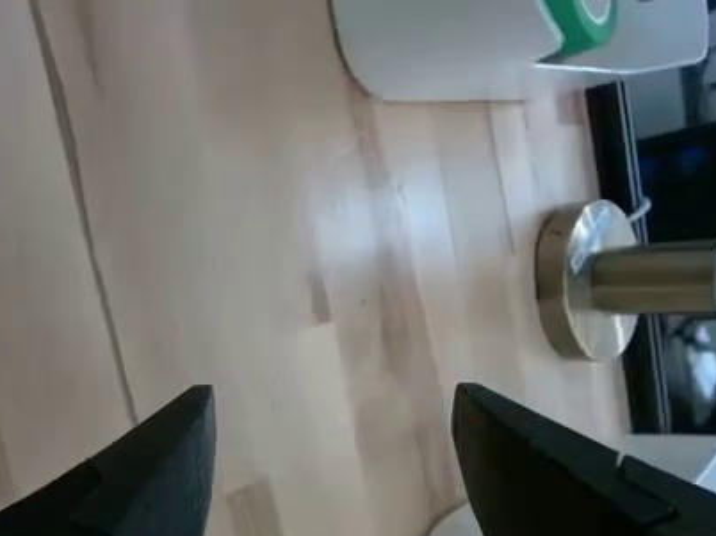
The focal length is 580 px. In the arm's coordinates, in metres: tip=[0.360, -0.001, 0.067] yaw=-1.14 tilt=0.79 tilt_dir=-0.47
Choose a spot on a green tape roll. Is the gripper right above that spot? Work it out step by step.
Green tape roll: pixel (588, 29)
Going straight down, the gripper lands at: (156, 402)
Offset right in the image ~ 0.188 m
Offset up in the image ~ 0.169 m
Image right, in the arm's axes = (cos(yaw), sin(yaw)) = (cos(-1.14), sin(-1.14)) = (0.418, -0.909)
Image up, in the arm's axes = (-sin(yaw), cos(yaw)) = (0.909, 0.418)
Move = offset right * image right + offset up * image up = 0.188 * (0.418, -0.909) + 0.169 * (0.909, 0.418) = (0.232, -0.100) m
Goal = tip + move = (0.360, -0.001) + (0.232, -0.100) = (0.592, -0.101) m
Distance to move = sqrt(0.232**2 + (-0.100)**2) = 0.253 m
Lined up (within 0.02 m)? 0.253 >= 0.02, so no
